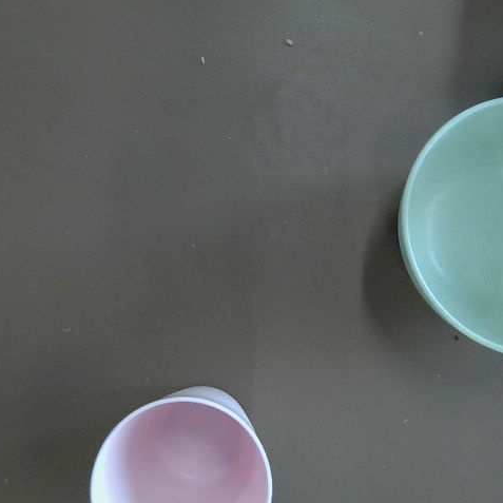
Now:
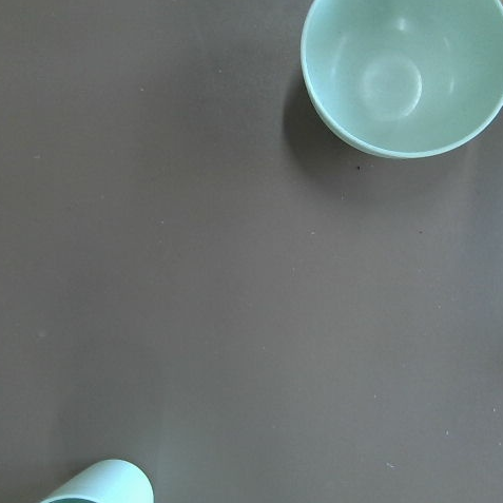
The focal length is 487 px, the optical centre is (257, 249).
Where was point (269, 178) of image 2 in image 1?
[349, 353]
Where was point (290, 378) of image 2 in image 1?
out of view
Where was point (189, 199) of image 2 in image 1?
[253, 380]
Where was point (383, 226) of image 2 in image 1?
[489, 410]
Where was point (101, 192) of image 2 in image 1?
[146, 373]
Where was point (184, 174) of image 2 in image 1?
[246, 349]
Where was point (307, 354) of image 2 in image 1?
out of view
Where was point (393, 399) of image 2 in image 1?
out of view
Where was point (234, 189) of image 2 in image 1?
[307, 366]
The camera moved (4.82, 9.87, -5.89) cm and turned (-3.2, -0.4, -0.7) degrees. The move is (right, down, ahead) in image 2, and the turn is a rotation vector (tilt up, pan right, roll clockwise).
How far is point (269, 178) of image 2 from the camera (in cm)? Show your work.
Same point in image 1: (349, 353)
Lens distortion: small
With the camera's turn undone = (349, 353) rotated by (3.2, 0.4, 0.7) degrees = (350, 326)
Disparity in y = 326 - 178 = 148 px
Pixels from centre = 326 - 249 = 77 px
Depth = (focal length × move down - pixels from centre × move ahead) / disparity = (487 × 9.87 - 77 × (-5.89)) / 148 = (4806.69 - (-453.53)) / 148 = 5260.22 / 148 = 35.5 cm
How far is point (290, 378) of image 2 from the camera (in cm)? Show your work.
Same point in image 1: out of view, so can't triangulate
Estimated depth ≈ 35.0 cm
